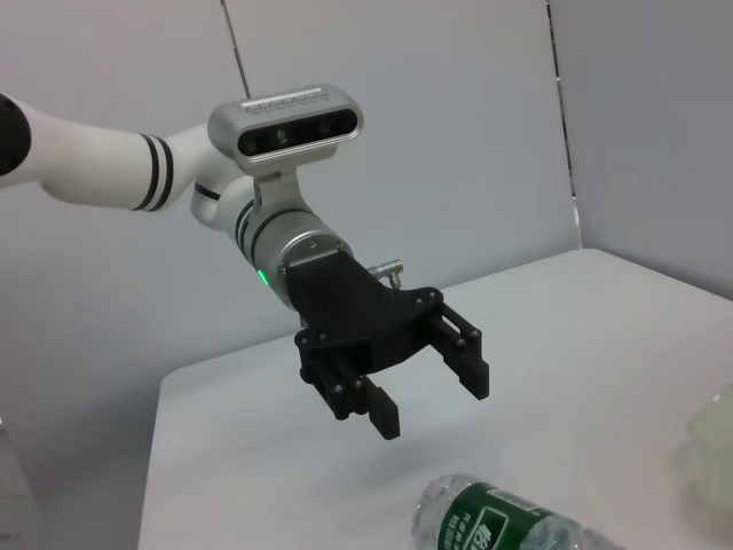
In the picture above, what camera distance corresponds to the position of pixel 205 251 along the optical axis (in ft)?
2.794

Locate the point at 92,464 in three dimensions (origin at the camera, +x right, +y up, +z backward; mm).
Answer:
(-358, -239, -889)

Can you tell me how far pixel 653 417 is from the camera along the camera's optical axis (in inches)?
21.68

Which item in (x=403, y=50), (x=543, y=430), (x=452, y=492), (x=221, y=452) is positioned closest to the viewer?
(x=452, y=492)

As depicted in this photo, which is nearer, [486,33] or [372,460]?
[372,460]

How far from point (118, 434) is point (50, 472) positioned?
0.094 metres

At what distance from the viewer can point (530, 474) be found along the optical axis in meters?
0.515

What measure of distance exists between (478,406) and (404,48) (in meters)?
0.457

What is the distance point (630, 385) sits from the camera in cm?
60.3

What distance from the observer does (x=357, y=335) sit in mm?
416

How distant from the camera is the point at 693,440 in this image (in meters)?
0.426

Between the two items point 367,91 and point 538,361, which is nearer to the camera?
point 538,361

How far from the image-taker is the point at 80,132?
0.492 meters

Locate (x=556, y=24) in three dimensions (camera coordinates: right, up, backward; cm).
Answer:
(22.9, 31.8, -88.3)

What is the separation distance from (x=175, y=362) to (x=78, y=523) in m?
0.251

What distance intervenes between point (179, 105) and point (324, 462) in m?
0.444

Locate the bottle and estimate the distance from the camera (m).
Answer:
[504,521], 0.383 m

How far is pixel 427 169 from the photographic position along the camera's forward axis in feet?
2.950
